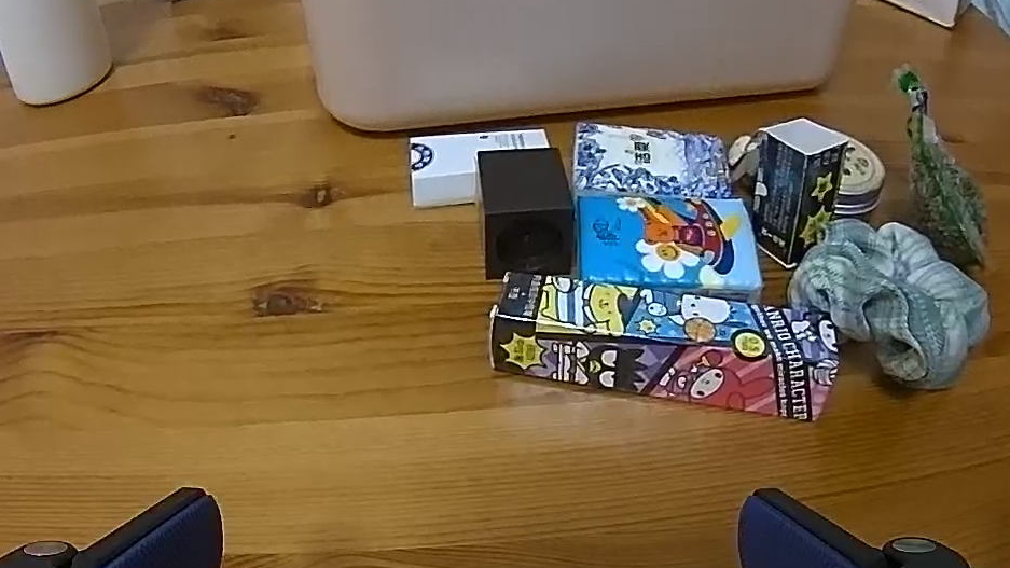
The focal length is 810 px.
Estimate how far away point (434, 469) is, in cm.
24.2
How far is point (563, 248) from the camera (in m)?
0.286
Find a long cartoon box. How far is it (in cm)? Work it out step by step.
Pixel: (678, 345)
Edge pixels: (492, 317), (835, 370)
Apparent size = sqrt((835 - 492)^2 + (370 - 317)^2) = 347 px
Real size ≈ 11.1 cm
Depth = focal length * real size / apparent size = 810 * 11.1 / 347 = 25.9 cm
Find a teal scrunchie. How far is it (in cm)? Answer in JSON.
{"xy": [882, 287], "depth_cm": 24.1}
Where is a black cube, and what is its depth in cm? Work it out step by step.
Pixel: (523, 184)
Edge pixels: (481, 215), (574, 209)
Apparent size = sqrt((574 - 481)^2 + (215 - 209)^2) = 93 px
Real size ≈ 3.2 cm
Depth = focal length * real size / apparent size = 810 * 3.2 / 93 = 27.9 cm
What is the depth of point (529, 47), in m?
0.341
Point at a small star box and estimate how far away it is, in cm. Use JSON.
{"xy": [798, 170], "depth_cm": 27.6}
